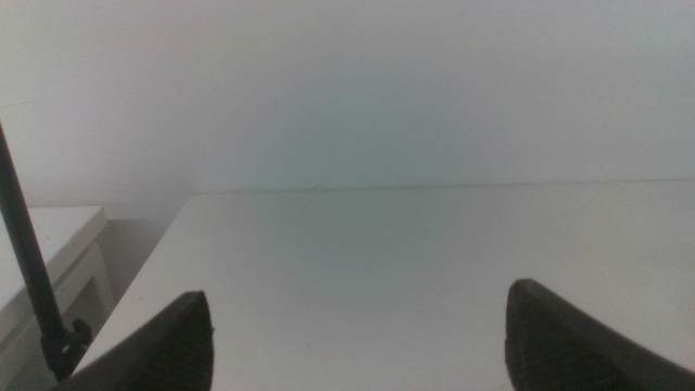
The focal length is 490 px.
(1) More than 0.8 m between the camera and the point at (x=286, y=35)? Return JSON.
Solution: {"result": false}
(2) Is distance camera to the point at (x=532, y=373) smaller than 0.25 m? Return JSON.
Solution: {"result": true}
(3) please estimate depth for the point at (x=153, y=67)
Use m. Roughly is fine. Return JSON.
Solution: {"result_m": 0.59}
(4) Checking: how far is the point at (x=489, y=131) from my camera right now, in m? Roughly is fine. Return JSON.
Solution: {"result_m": 0.62}
